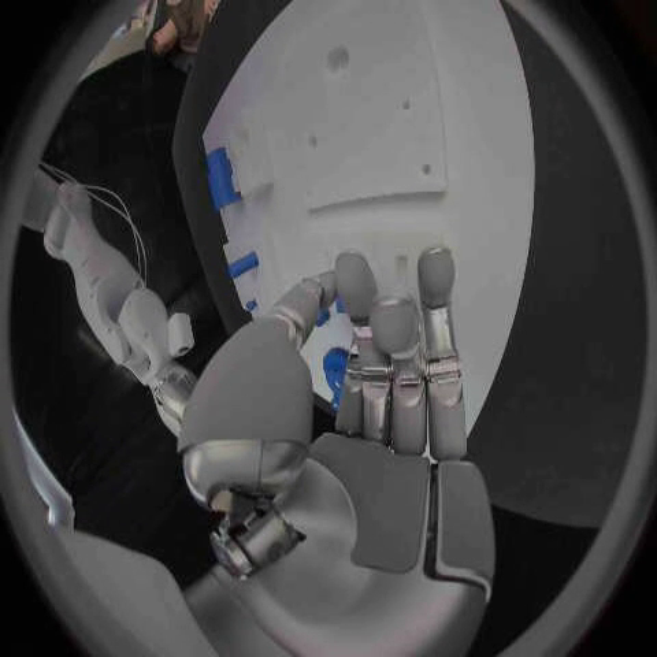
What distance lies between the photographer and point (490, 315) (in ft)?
0.310

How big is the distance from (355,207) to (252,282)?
0.192 metres

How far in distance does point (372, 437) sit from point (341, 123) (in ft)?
0.507

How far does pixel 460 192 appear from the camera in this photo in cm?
7.9

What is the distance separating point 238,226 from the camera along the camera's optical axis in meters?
0.244

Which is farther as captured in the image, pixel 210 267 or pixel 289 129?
pixel 210 267

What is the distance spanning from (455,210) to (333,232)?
0.090 metres

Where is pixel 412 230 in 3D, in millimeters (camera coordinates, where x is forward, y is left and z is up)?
(104, -50, 49)

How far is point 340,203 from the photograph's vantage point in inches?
5.15

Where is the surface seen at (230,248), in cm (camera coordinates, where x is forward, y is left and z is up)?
(26.8, 16.7, 10.5)

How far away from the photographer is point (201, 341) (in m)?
1.041

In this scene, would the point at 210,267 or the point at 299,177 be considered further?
the point at 210,267

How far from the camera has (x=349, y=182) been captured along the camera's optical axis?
11.2 centimetres

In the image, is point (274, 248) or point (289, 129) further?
point (274, 248)

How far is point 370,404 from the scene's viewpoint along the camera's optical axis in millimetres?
91

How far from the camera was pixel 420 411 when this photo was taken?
0.081 m

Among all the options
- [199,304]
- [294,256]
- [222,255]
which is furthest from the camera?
[199,304]

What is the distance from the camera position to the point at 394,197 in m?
0.105

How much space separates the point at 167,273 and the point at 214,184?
88.4 centimetres

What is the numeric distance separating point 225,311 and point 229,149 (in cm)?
45.0

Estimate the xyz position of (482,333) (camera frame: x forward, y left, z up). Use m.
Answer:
(0.103, -0.102, -0.003)

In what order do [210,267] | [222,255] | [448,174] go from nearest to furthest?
[448,174] → [222,255] → [210,267]

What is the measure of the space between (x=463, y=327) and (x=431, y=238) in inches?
2.15
